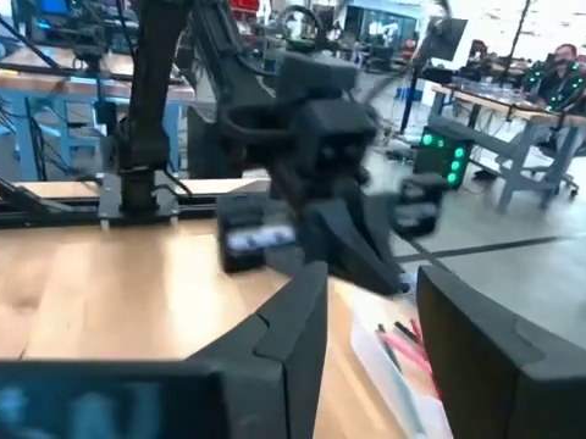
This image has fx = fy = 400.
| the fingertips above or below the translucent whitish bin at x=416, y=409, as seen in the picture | above |
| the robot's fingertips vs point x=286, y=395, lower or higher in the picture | higher |
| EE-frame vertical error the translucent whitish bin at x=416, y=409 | 27.5 centimeters down |
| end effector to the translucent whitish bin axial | 21.5 centimeters |
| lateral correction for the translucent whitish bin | right |
